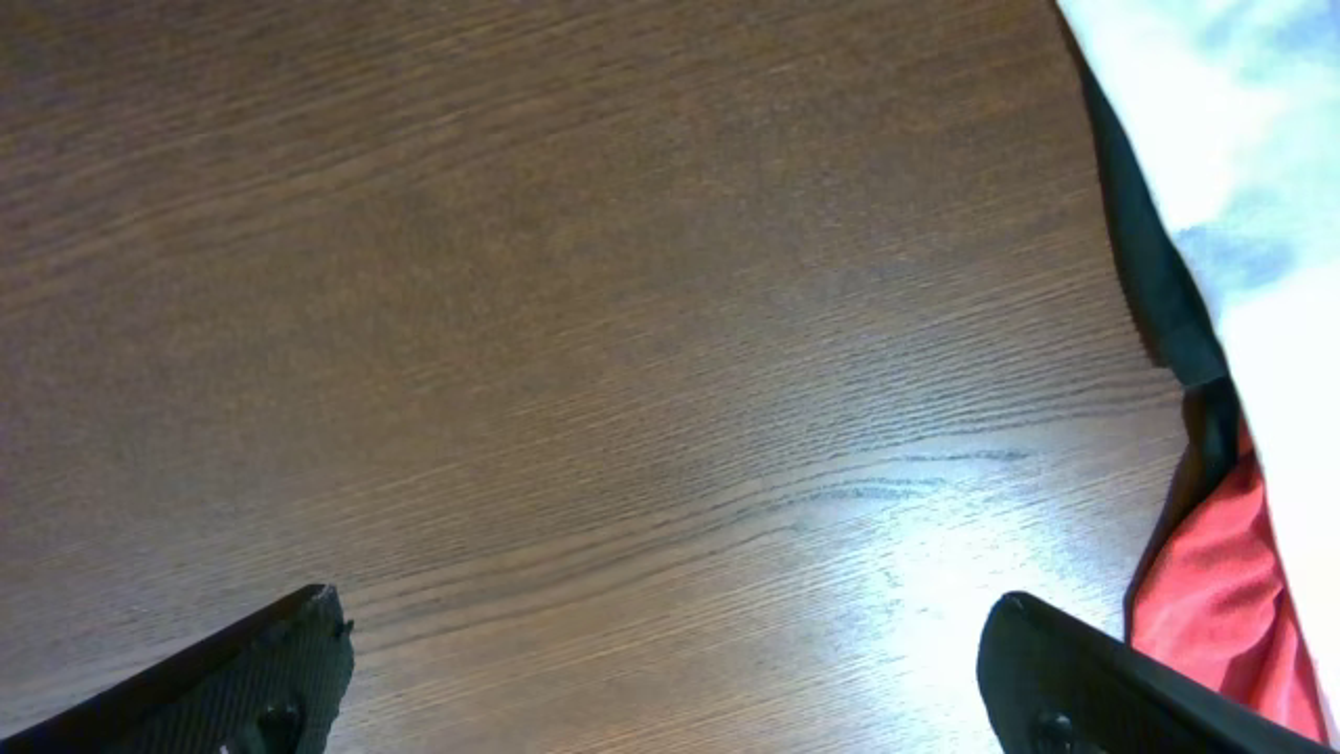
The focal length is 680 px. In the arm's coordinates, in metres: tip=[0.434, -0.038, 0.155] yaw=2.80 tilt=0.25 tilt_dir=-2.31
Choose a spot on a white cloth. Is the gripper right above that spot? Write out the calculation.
White cloth: pixel (1217, 70)
Where the gripper would land: (624, 379)
Gap right in the picture ≈ 0.196 m
Gap up in the picture ≈ 0.108 m
Picture right, in the arm's axes = (cos(yaw), sin(yaw)) = (cos(2.80), sin(2.80)) = (-0.942, 0.335)
Picture up, in the arm's axes = (-sin(yaw), cos(yaw)) = (-0.335, -0.942)
Move = gap right × picture right + gap up × picture up = 0.196 × (-0.942, 0.335) + 0.108 × (-0.335, -0.942) = (-0.221, -0.036) m
Goal = tip + move = (0.434, -0.038) + (-0.221, -0.036) = (0.213, -0.074) m
Length of the move = √((-0.221)² + (-0.036)²) = 0.224 m
Lined up (within 0.02 m)? 0.224 ≥ 0.02, so no
